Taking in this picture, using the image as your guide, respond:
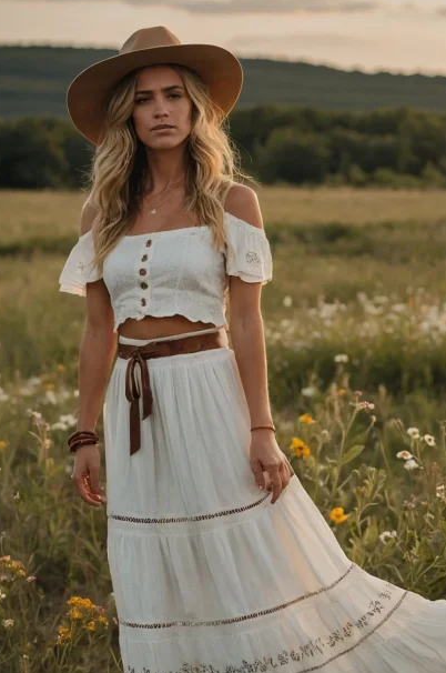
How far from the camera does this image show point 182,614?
343cm

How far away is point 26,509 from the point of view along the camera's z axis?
5201 millimetres

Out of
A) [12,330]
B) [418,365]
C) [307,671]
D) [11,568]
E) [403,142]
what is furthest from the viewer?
[403,142]

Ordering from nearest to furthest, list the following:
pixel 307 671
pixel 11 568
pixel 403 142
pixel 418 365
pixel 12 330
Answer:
pixel 307 671, pixel 11 568, pixel 418 365, pixel 12 330, pixel 403 142

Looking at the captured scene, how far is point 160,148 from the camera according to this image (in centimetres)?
367

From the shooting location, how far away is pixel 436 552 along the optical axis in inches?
166

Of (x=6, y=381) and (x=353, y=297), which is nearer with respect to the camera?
(x=6, y=381)

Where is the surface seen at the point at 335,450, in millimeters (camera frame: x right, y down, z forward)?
(608, 614, 5638)

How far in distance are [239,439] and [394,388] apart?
5.12m

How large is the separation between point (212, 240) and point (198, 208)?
15cm

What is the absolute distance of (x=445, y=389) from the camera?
830cm

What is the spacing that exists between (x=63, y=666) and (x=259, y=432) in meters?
1.05

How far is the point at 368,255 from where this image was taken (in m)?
17.9

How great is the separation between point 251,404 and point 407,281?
10.5 meters

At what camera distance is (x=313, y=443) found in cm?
604

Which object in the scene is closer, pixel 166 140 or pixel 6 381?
pixel 166 140

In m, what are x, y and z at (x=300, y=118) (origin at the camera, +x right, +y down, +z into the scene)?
(4.89, -13.80, 67.08)

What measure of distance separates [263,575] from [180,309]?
3.01ft

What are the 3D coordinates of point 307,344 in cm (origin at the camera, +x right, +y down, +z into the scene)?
(73, 7, 902)

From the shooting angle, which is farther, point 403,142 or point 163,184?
point 403,142

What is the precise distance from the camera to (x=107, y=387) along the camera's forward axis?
3802 millimetres

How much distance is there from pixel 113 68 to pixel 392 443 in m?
3.58

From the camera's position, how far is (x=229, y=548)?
339cm
